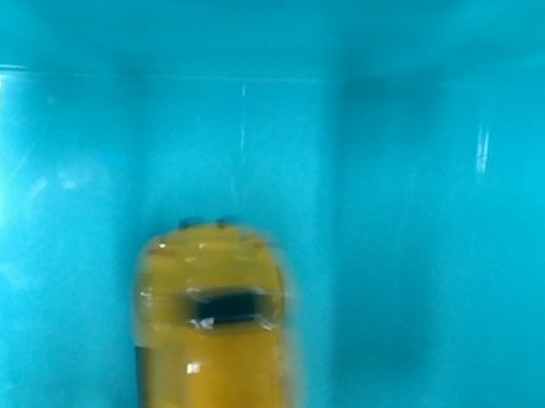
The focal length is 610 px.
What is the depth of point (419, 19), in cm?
12.1
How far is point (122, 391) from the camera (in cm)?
19.9
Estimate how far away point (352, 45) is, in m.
0.145
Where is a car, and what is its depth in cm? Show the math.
Location: (212, 385)
Opposite edges: (141, 394), (290, 387)
Size in the image = √((290 - 141)² + (394 - 387)²) = 149 px
Physical size ≈ 4.1 cm
Distance = focal length × physical size / size in the image = 610 × 4.1 / 149 = 16.8 cm
